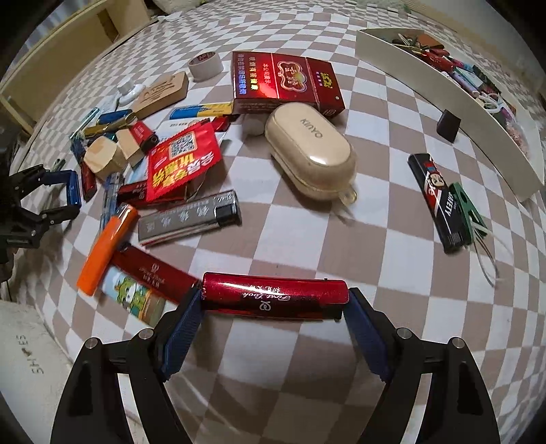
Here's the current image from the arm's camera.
i need the depth for the point at (215, 304)
In m, please. -> 0.106 m
distance the point at (437, 130) and the point at (208, 205)
In m, please. -> 0.233 m
The point at (270, 148) is how far from the camera in m? -> 0.141 m
Does the point at (429, 181) sit beyond the 0.051 m mark from the camera? -> yes
